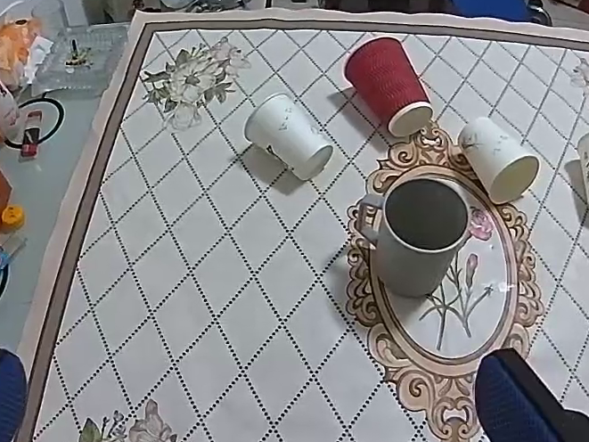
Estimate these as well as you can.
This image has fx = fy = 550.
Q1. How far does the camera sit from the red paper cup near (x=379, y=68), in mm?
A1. 655 mm.

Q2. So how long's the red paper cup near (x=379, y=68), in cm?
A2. 12.7 cm.

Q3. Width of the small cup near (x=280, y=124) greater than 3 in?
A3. No.

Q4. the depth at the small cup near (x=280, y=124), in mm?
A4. 622 mm.

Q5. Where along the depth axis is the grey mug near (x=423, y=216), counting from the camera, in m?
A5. 0.518 m.

